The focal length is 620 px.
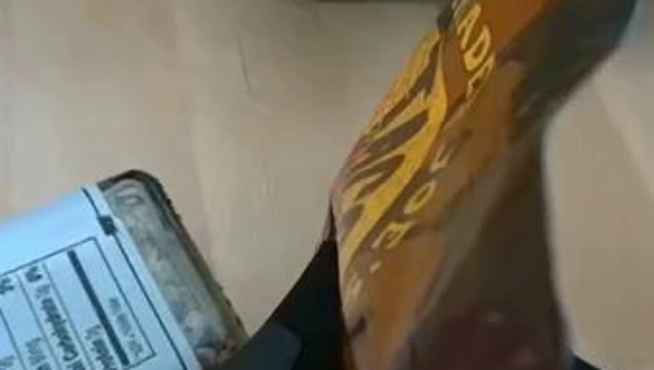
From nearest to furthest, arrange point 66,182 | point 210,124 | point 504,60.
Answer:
point 504,60 → point 66,182 → point 210,124

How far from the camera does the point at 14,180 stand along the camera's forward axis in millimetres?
153

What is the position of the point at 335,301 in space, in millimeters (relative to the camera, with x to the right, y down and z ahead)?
(1, 15, 81)

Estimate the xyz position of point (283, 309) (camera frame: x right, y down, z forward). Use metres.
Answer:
(-0.006, 0.016, 0.079)

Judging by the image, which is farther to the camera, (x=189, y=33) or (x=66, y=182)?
(x=189, y=33)

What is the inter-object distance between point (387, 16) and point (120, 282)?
0.488ft

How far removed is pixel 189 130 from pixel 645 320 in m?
0.143

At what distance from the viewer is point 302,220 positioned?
0.170 m

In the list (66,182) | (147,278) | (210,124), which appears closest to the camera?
(147,278)

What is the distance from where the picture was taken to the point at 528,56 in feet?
0.208

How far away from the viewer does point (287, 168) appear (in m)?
0.177

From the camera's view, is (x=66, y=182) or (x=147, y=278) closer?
(x=147, y=278)

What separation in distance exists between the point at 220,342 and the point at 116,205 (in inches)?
1.24

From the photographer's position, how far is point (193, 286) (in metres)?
0.110

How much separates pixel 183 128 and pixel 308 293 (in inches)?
4.04

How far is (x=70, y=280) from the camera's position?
0.102 metres

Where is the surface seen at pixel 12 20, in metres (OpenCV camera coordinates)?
(-0.092, -0.048, 0.176)

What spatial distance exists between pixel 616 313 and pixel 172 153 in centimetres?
13.5

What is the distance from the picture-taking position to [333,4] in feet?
0.706

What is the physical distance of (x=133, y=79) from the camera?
178 millimetres

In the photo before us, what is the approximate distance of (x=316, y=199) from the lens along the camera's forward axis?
174mm

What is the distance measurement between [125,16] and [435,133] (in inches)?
5.64

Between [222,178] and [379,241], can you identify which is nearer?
[379,241]
